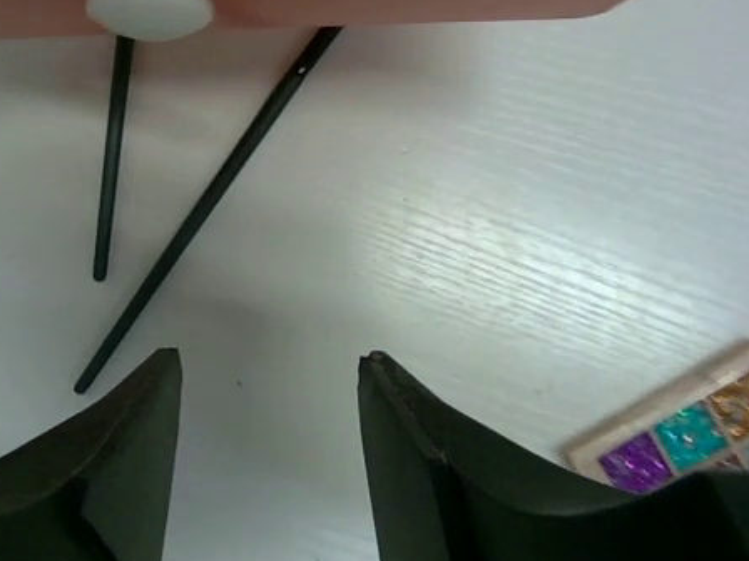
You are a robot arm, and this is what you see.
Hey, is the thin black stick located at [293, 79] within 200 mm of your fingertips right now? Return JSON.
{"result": true}
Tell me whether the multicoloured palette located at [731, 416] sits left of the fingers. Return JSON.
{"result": false}
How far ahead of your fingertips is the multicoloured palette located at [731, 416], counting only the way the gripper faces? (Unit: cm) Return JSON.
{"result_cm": 1.6}
